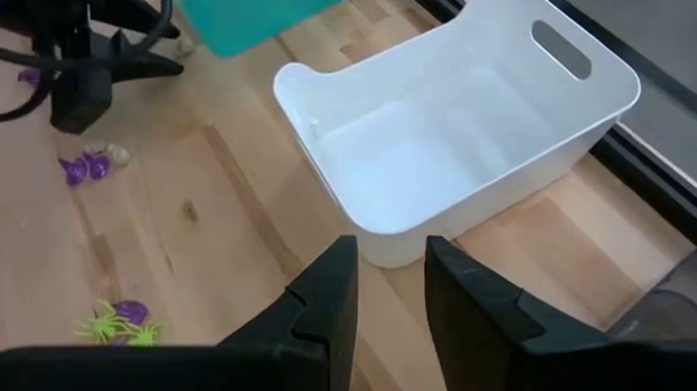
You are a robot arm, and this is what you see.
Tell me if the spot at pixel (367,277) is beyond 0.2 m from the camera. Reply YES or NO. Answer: YES
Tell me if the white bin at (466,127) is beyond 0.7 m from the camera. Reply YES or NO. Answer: NO
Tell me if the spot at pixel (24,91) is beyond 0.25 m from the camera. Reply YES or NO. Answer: YES
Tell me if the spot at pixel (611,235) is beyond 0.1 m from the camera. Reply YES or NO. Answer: YES
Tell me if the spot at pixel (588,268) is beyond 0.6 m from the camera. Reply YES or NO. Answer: NO
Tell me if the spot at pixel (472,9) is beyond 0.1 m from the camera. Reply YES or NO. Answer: YES
